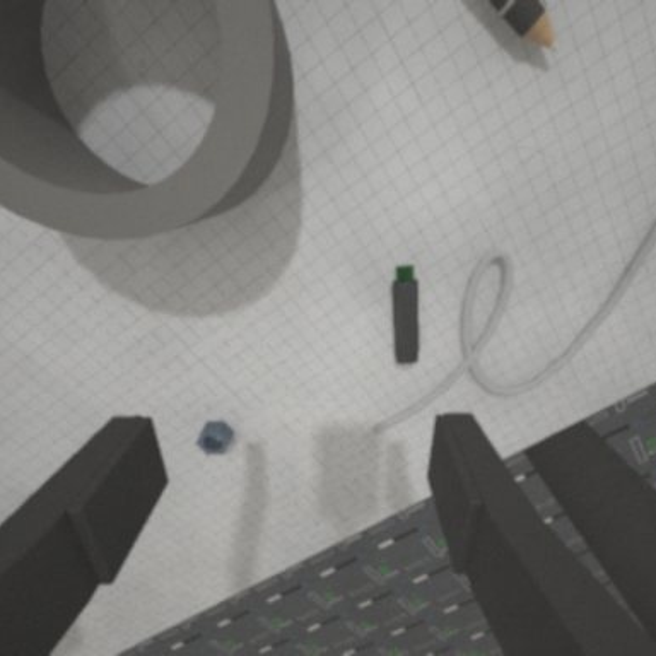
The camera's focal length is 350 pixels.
Question: Find the depth of the roll of tape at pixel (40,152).
A: 8.1 in
B: 4.3 in
Answer: B

Question: Find the depth of the nut.
A: 7.5 in
B: 11.2 in
Answer: A

Question: Find the depth of the plug.
A: 1.4 in
B: 3.0 in
C: 6.3 in
Answer: C

Question: Find the depth of the spot at pixel (24,76).
A: 4.6 in
B: 2.2 in
C: 9.5 in
D: 19.8 in
Answer: A

Question: Sideways adjustment for the plug?
A: right: 1.6 in
B: left: 1.6 in
Answer: A

Question: Checking alignment with the roll of tape: does the arm go left or right?
A: right
B: left
Answer: B

